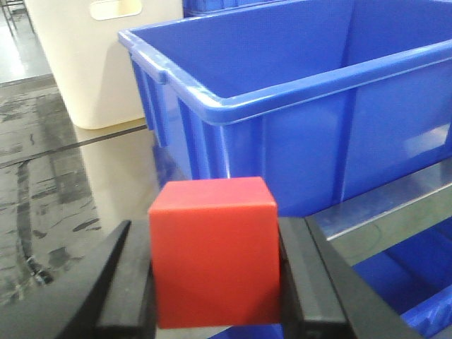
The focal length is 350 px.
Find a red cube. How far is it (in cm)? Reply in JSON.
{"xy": [215, 248], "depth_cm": 9.2}
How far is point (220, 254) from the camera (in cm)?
9.3
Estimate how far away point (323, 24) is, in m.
0.657
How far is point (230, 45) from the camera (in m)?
0.591
